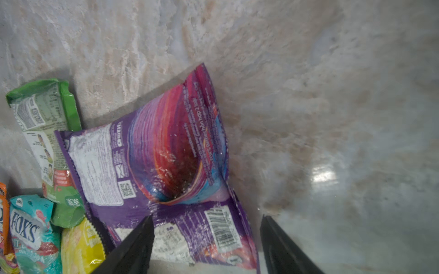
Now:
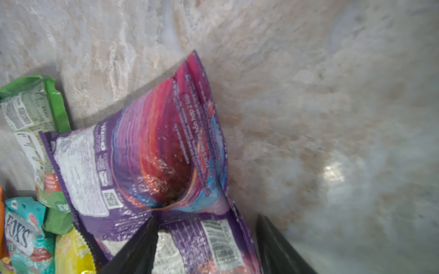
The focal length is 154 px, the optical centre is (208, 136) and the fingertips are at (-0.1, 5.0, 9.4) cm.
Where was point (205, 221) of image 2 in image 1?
[208, 209]
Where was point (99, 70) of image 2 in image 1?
[111, 74]
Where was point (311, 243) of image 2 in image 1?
[300, 225]
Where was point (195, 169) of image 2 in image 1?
[201, 161]
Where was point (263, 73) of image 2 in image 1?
[258, 80]
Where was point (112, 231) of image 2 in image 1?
[125, 219]
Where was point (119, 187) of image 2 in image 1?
[134, 178]
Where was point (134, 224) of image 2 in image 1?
[145, 213]
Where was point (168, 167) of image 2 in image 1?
[178, 160]
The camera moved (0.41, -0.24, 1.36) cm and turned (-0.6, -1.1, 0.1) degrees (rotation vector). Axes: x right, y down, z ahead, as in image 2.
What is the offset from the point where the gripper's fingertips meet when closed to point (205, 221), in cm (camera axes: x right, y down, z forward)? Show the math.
Match in image 1: (208, 209)
Lens distortion: small
Without the rotation = (208, 209) rotated by (0.6, 1.1, -0.1) degrees = (211, 207)
Shift in y = 207 - 221 = -14 px
Pixels from centre = 207 - 136 = 71 px
Depth = (focal length · move down - pixels from centre · move ahead) / shift = (154 · (-0.24) - 71 · 1.36) / (-14) = (-36.96 - 96.56) / (-14) = -133.52 / (-14) = 9.5 cm
Right of the camera ≈ -0.1 cm
Down from the camera ≈ 4.9 cm
Offset = (right, down, depth) - fingertips = (-0.1, 4.9, 9.5) - (-0.1, 5.0, 9.4) = (0.0, -0.1, 0.1) cm
Is that point where the fingertips would close? yes
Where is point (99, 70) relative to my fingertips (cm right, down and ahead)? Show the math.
Match in image 1: (111, 74)
Lens distortion: small
Without the rotation = (111, 74) rotated by (0.6, 1.1, -0.1) degrees = (115, 73)
Shift in x = 115 - 99 = 16 px
Pixels from centre = 115 - 208 = -93 px
Depth = (focal length · move right - pixels from centre · move ahead) / shift = (154 · 0.41 - (-93) · 1.36) / 16 = (63.14 - (-126.48)) / 16 = 189.62 / 16 = 11.9 cm
Right of the camera ≈ -8.4 cm
Down from the camera ≈ -4.8 cm
Offset = (right, down, depth) - fingertips = (-8.4, -4.8, 11.9) - (-0.1, 5.0, 9.4) = (-8.3, -9.8, 2.5) cm
Is that point where the fingertips would close? no
